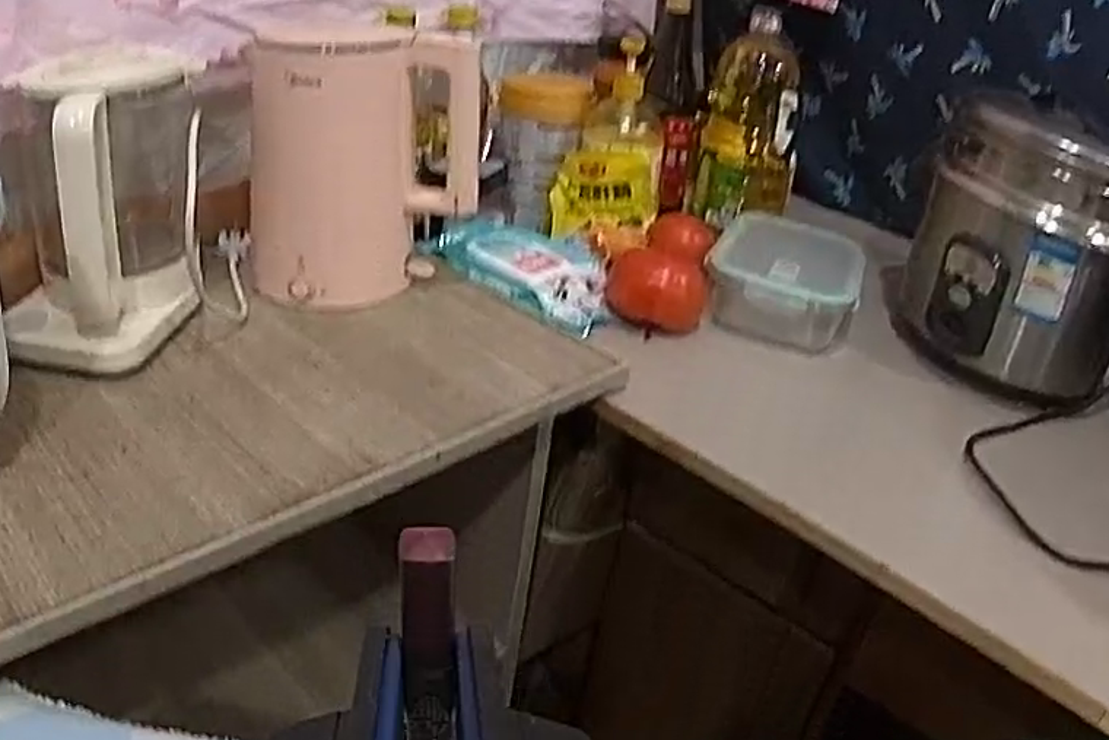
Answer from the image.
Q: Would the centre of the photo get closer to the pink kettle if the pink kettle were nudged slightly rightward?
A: yes
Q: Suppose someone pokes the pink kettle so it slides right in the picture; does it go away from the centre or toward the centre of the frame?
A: toward the centre
